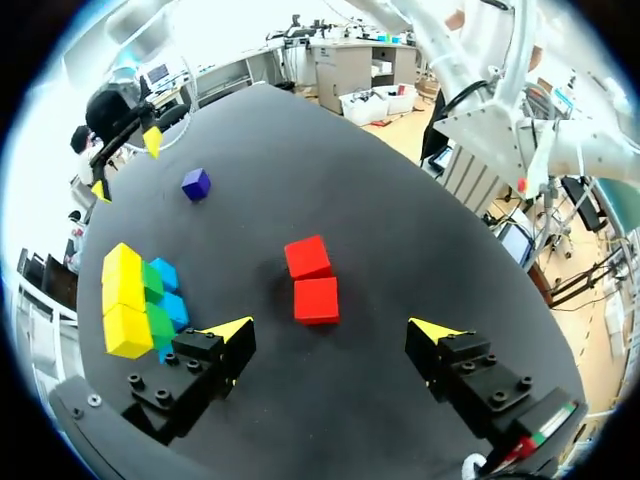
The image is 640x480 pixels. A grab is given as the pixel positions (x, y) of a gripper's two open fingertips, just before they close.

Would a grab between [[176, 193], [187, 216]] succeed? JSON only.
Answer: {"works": false, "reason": "misses"}

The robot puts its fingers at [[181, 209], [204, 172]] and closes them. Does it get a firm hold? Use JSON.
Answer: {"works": true}

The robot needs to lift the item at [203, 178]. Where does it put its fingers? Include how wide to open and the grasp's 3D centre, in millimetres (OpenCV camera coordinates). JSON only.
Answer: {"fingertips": [[181, 192], [220, 182]], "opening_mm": 74, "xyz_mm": [-190, -83, 257]}

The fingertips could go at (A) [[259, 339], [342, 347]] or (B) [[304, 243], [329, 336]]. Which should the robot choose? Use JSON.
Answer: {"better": "B", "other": "misses"}

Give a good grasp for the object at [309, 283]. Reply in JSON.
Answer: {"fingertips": [[284, 291], [347, 279]]}

